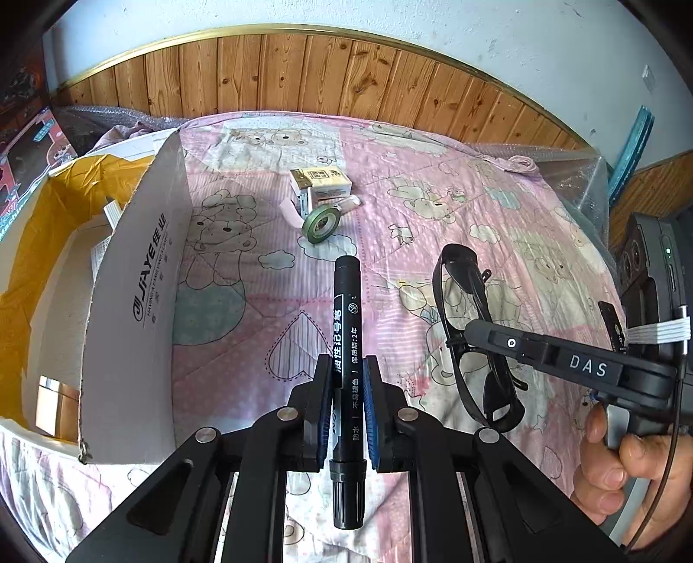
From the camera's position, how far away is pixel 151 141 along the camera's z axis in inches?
8.00

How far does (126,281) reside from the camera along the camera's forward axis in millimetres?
132

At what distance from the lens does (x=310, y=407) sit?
0.083 m

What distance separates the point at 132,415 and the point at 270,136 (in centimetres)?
50.7

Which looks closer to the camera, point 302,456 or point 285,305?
point 302,456

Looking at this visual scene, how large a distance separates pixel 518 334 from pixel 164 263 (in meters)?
0.286

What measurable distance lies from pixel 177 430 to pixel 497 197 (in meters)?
0.644

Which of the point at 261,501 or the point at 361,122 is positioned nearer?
the point at 261,501

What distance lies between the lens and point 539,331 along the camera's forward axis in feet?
0.976

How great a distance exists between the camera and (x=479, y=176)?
513 millimetres

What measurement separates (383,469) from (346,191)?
0.350m

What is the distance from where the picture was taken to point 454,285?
311mm

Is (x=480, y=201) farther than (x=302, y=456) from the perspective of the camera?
Yes

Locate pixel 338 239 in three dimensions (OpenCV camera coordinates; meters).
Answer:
(-0.009, -0.065, 0.316)

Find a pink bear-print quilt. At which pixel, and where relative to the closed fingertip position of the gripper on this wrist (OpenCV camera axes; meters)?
[432,207], offset (0.138, -0.172, 0.263)

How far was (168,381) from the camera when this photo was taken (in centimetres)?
18.4

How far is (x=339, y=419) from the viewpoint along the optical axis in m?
0.104

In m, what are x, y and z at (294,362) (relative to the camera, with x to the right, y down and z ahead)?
(-0.046, 0.061, 0.226)
